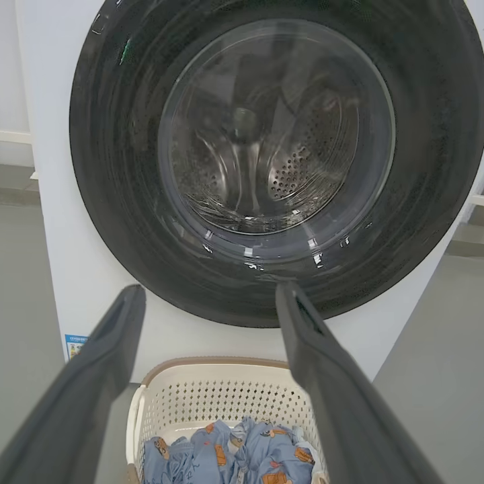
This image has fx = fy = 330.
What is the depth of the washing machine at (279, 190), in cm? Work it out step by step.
Actual size ~ 53.2 cm
Endpoints: (39, 190), (471, 190)
Size in the image = 471 - 39 = 432 px
Depth = focal length * actual size / size in the image = 330 * 53.2 / 432 = 40.6 cm
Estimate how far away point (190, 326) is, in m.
0.533
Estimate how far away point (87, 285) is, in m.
0.483
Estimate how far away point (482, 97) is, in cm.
34.7
